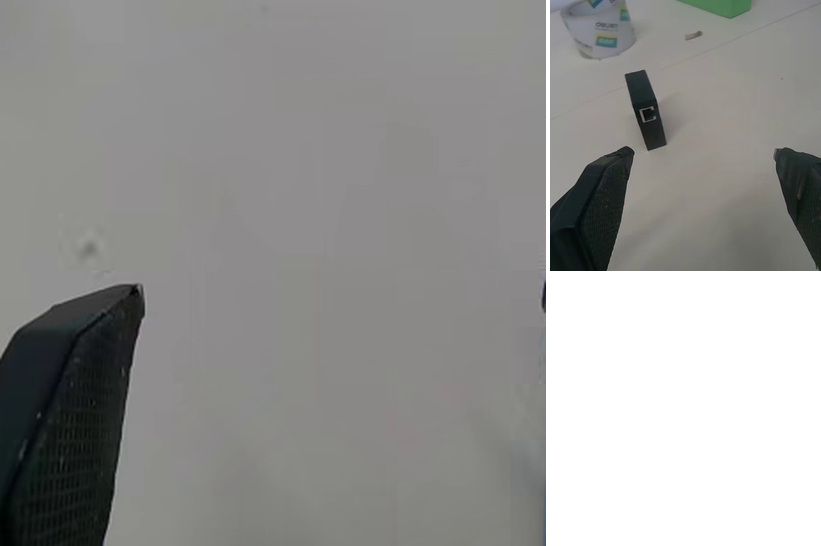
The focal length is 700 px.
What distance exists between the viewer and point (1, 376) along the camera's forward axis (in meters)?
0.072

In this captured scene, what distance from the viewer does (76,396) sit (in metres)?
0.073

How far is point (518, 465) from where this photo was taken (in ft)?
0.559

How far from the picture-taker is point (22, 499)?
0.061 metres
